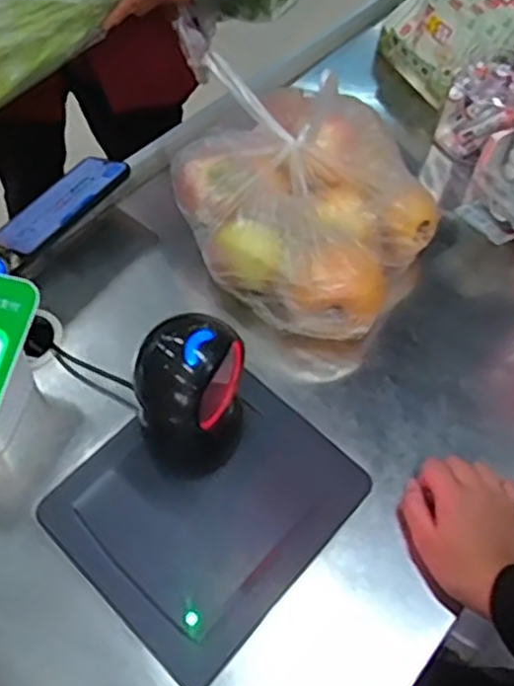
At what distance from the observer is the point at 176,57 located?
3.160ft

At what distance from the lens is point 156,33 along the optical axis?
36.55 inches

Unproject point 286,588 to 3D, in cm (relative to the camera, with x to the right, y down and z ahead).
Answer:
(2.3, 19.7, 65.1)

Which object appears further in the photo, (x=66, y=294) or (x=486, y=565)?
(x=66, y=294)

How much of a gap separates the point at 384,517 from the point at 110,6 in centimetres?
65.1

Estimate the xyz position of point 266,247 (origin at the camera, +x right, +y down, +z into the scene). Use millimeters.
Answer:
(9, -91, 701)

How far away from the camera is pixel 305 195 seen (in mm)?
720

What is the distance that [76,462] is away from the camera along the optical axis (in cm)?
68.6

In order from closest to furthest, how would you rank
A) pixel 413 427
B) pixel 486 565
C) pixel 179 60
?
pixel 486 565, pixel 413 427, pixel 179 60

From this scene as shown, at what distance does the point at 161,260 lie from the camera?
81.6 cm

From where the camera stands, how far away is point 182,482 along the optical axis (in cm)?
68.5

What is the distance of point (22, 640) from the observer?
1.988ft

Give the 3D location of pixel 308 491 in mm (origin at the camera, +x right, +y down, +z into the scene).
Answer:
(45, 128, 692)

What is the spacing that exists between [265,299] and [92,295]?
0.189 m

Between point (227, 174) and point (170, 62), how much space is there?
0.333 meters

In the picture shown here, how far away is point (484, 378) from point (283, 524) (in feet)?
0.839

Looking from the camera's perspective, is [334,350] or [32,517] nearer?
[32,517]

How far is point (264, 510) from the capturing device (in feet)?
2.231

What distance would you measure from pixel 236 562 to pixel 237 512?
4.1 centimetres

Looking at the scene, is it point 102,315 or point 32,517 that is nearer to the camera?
point 32,517

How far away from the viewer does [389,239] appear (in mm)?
762

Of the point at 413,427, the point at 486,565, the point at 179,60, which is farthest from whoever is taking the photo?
the point at 179,60

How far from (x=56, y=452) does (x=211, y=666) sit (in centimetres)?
22.5
